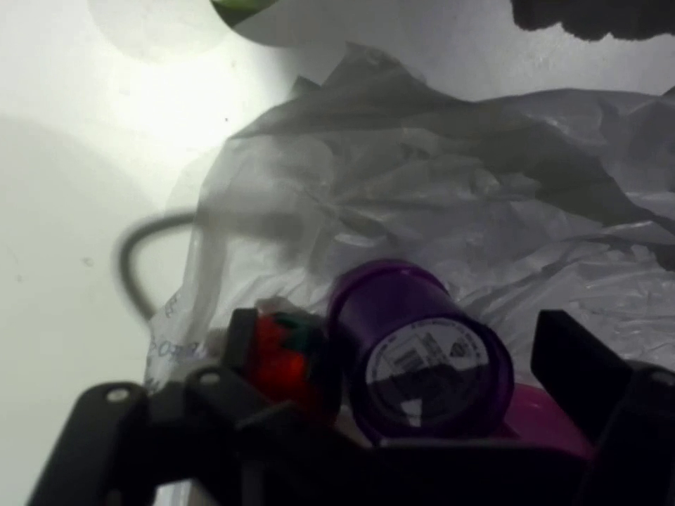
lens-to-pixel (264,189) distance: 17.4 centimeters
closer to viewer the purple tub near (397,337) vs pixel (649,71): The purple tub near (397,337)
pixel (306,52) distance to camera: 18.4 centimeters
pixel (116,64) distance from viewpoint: 17.9 centimeters
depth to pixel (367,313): 16.2 centimeters
